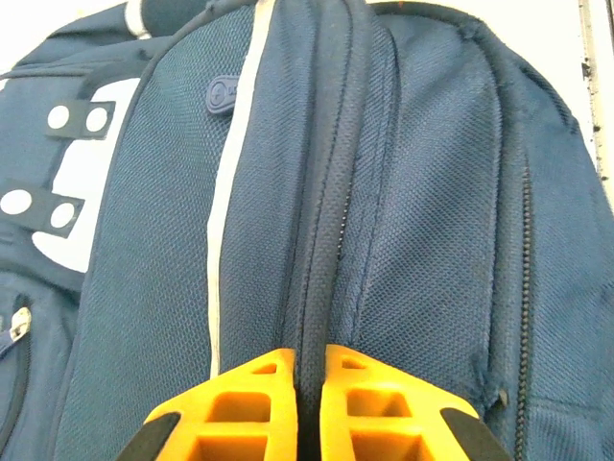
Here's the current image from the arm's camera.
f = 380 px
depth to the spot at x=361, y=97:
8.8 centimetres
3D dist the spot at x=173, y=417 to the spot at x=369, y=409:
3.7 centimetres
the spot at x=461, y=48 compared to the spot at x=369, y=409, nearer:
the spot at x=369, y=409
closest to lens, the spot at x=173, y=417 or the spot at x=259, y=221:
the spot at x=173, y=417
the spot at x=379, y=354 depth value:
9.8 centimetres
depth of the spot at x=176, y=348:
12.9 centimetres
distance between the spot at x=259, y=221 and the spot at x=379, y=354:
4.9 centimetres
